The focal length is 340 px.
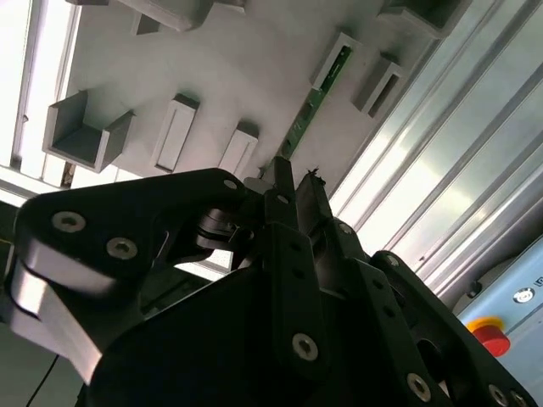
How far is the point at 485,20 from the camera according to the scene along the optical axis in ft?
0.709

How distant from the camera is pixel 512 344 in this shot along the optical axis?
1.070ft

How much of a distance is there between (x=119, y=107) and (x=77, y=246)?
0.202 m

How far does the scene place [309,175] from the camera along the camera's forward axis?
0.155 meters

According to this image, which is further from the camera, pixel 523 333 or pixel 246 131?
pixel 523 333

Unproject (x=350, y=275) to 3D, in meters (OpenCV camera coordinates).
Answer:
(0.023, 0.021, 0.096)

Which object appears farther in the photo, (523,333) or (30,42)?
(523,333)

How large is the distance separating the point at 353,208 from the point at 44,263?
0.253 meters

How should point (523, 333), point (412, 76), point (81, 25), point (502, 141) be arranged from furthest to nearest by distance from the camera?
1. point (523, 333)
2. point (502, 141)
3. point (412, 76)
4. point (81, 25)

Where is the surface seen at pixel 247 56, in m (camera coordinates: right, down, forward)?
(-0.015, -0.096, 0.221)

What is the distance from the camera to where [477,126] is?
252 mm

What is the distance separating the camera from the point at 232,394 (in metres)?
0.058

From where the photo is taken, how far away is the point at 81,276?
6.5 cm

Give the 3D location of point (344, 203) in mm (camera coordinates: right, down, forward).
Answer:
(63, 1, 288)

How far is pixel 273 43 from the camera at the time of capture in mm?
217

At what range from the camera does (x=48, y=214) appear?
0.226 feet

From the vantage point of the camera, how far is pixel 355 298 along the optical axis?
0.290 feet

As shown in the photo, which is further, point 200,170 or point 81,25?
point 81,25

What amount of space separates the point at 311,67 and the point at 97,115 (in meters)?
0.157

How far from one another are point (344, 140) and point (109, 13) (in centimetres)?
17.7

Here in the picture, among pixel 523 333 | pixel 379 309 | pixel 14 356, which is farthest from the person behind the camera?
pixel 14 356

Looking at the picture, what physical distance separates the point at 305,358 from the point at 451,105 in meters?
0.244

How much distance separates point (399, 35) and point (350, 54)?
43mm
